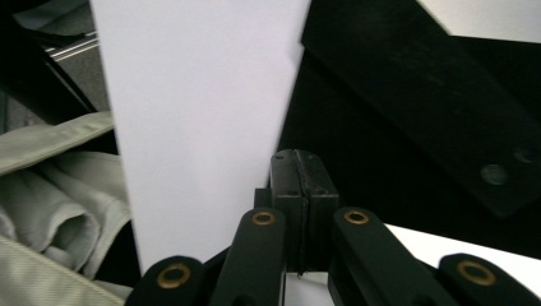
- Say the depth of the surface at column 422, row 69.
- Estimated at 4.7 in.
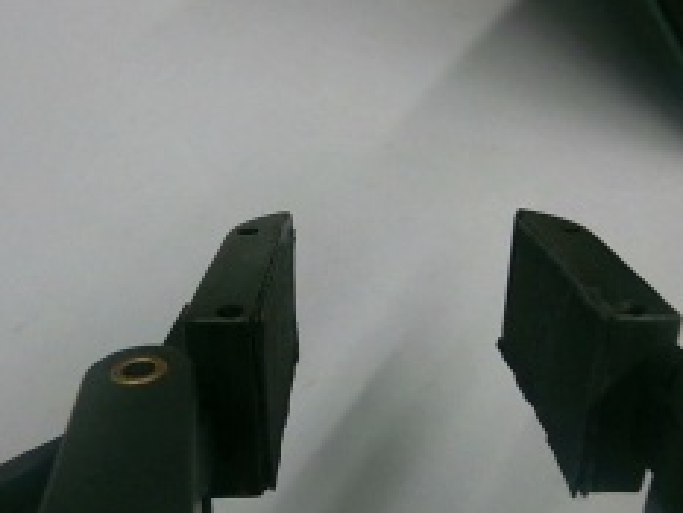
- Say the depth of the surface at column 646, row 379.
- Estimated at 3.0 in.
